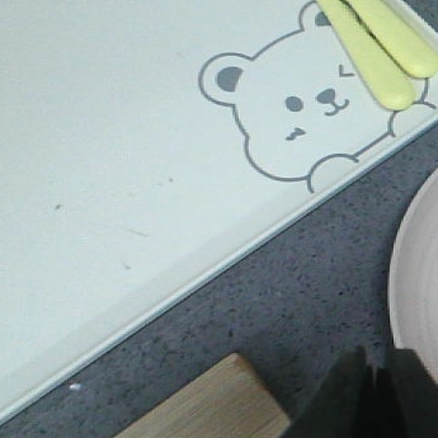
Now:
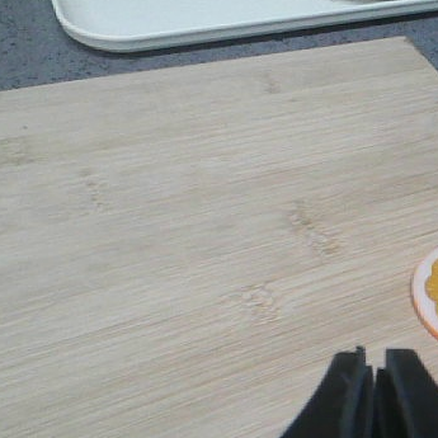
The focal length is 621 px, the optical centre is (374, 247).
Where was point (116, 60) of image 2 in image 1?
out of view
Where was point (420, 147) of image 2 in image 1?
out of view
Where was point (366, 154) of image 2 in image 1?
out of view
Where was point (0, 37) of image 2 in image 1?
out of view
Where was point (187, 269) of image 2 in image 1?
out of view
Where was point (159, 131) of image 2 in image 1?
out of view
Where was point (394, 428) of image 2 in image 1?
on the gripper
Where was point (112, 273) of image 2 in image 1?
out of view
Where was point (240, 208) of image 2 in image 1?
out of view
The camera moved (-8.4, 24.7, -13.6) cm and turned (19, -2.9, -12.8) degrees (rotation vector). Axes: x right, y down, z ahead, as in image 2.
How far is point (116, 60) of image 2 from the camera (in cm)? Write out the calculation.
Match in image 1: out of view, so can't triangulate
Estimated depth ~ 35.1 cm
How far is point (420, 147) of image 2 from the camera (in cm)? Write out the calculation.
Match in image 1: out of view, so can't triangulate
Estimated depth ~ 31.4 cm
